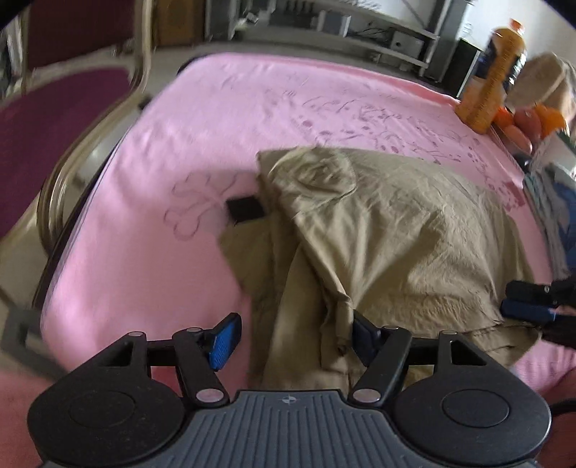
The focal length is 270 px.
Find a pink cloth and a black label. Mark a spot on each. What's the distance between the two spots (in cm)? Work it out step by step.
Pink cloth: pixel (151, 202), depth ≈ 19.9 cm
Black label: pixel (247, 209), depth ≈ 20.0 cm
Offset across the image ≈ 8.4 cm
Depth offset = 20.0 - 19.9 = 0.1 cm
Straight-line distance = √(offset across the image² + depth offset²) = √(8.4² + 0.1²) = 8.4 cm
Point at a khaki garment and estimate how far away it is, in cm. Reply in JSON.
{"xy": [388, 230], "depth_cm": 15.4}
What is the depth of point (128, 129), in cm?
25.5
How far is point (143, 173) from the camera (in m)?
0.22
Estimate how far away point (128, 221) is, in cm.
18.6
